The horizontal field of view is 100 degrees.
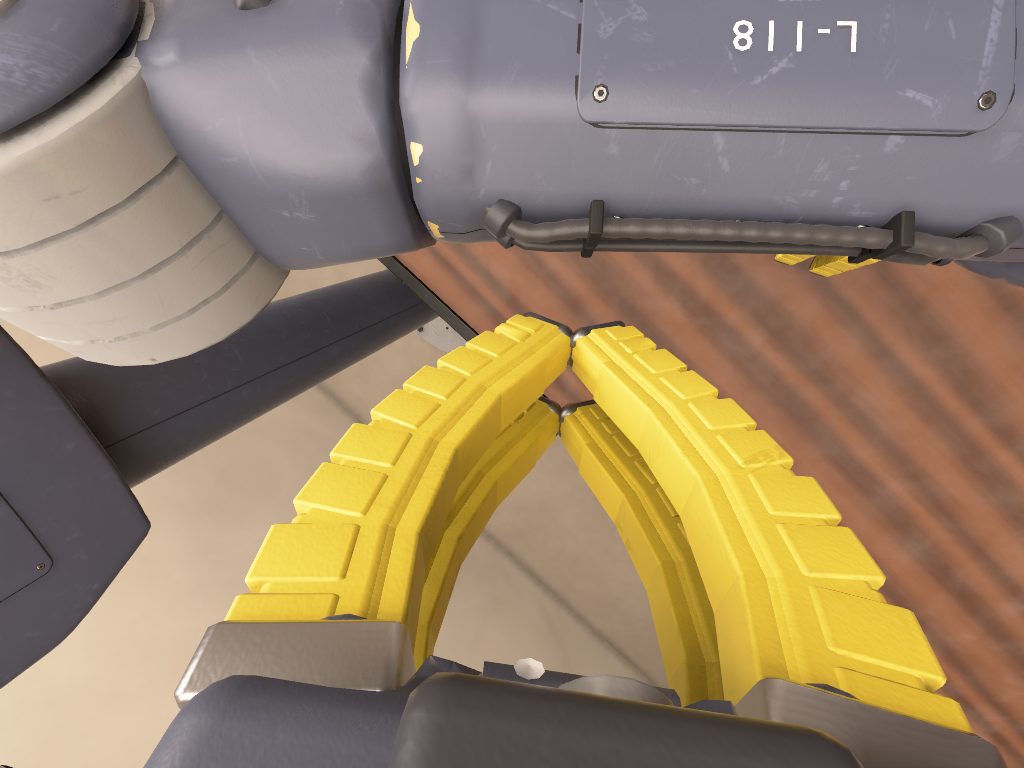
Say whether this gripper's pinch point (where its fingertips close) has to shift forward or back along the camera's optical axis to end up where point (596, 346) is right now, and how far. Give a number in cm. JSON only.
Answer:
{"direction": "back", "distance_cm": 2.3}

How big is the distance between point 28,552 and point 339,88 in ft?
1.45

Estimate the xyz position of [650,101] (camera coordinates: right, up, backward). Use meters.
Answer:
(0.036, 0.074, -0.112)

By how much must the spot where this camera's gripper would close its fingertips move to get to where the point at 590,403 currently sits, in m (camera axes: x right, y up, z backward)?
(0.009, -0.008, -0.002)

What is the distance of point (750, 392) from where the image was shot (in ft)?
1.53

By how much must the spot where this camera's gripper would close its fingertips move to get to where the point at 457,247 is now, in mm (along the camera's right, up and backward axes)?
(-83, 160, -360)

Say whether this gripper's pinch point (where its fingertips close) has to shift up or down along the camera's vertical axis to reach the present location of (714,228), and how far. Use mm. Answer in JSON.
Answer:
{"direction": "up", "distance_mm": 45}

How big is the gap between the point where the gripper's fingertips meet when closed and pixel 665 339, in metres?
0.36

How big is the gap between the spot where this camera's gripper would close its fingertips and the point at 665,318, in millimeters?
359

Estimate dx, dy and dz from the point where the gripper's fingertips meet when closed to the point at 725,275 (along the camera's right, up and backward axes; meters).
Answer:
(0.197, 0.108, -0.285)

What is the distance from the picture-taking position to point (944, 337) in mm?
395

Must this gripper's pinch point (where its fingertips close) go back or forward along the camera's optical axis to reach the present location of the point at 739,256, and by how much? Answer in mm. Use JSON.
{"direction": "forward", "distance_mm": 274}

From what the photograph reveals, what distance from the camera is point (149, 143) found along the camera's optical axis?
11.2 centimetres

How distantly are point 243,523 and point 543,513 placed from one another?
0.99m

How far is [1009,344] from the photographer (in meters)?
0.38

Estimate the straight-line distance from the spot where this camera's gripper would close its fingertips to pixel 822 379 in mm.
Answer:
422

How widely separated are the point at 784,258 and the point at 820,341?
0.12 metres

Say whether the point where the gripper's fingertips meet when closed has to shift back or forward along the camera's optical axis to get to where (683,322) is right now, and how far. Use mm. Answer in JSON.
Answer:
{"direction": "forward", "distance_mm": 315}

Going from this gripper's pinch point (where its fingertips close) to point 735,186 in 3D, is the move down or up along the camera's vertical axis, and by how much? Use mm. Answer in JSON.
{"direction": "up", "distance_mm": 56}

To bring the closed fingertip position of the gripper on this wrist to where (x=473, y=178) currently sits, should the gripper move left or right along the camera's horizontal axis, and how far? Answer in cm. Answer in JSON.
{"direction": "left", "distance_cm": 3.0}
